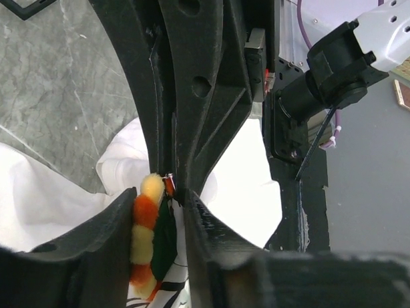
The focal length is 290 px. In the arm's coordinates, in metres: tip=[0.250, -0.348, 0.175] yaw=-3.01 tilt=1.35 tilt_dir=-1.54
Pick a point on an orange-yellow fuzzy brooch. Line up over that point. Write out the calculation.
Orange-yellow fuzzy brooch: pixel (146, 230)
Spot straight below the gripper: (160, 195)
Error right in the picture ≈ -0.010 m
Error up in the picture ≈ -0.020 m
Picture right, in the arm's axes = (cos(yaw), sin(yaw)) = (cos(-3.01), sin(-3.01)) = (-0.991, -0.131)
Picture up, in the arm's axes = (-sin(yaw), cos(yaw)) = (0.131, -0.991)
Move = error right · picture right + error up · picture up = -0.010 · (-0.991, -0.131) + (-0.020) · (0.131, -0.991) = (0.007, 0.021) m
Goal = tip + move = (0.250, -0.348) + (0.007, 0.021) = (0.257, -0.327) m
Length of the move = √(0.007² + 0.021²) = 0.022 m
Lined up before the move (within 0.02 m)? 0.022 ≥ 0.02, so no
